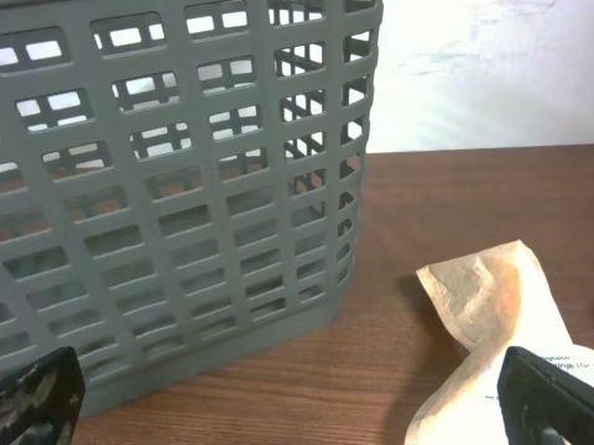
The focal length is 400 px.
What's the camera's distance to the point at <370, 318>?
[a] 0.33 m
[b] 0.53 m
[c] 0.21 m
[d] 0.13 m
[a]
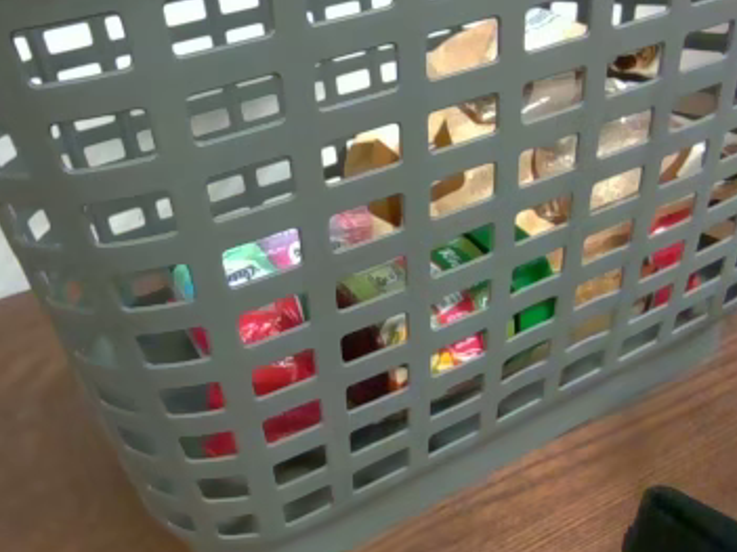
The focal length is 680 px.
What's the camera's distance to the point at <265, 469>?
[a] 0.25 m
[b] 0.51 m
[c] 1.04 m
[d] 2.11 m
[a]
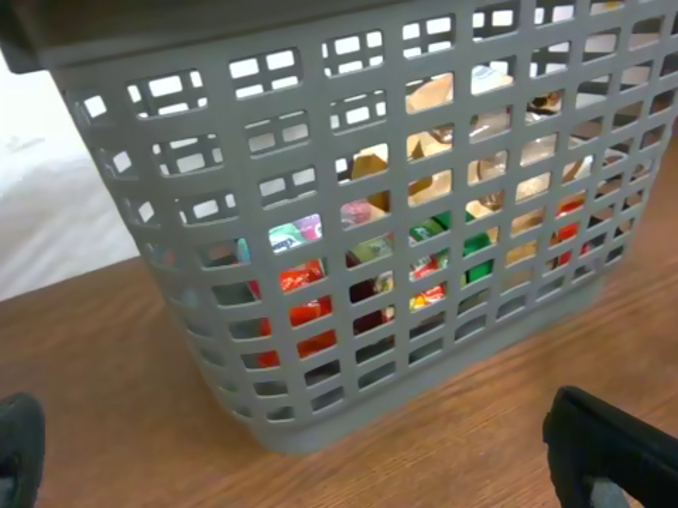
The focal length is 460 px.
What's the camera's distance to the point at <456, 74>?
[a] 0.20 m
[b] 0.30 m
[a]
